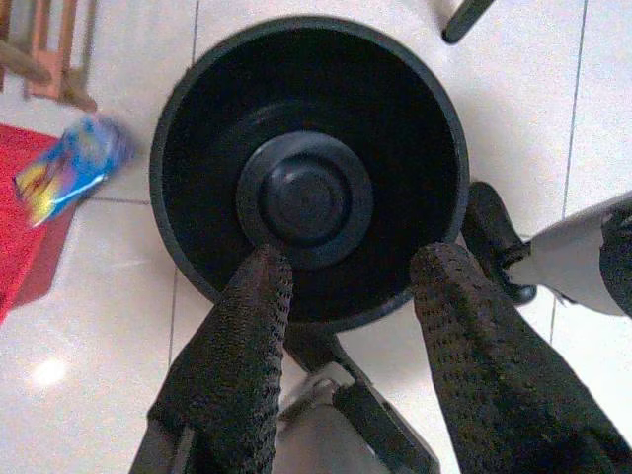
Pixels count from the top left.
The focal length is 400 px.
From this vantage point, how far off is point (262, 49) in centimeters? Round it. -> Roughly 34 cm.
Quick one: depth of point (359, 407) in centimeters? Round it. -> Roughly 25 cm.
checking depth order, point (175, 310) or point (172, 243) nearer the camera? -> Point (172, 243).
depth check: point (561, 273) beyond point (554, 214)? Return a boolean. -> False
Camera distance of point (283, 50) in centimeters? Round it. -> Roughly 35 cm.
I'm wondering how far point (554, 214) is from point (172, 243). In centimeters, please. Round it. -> Roughly 55 cm.
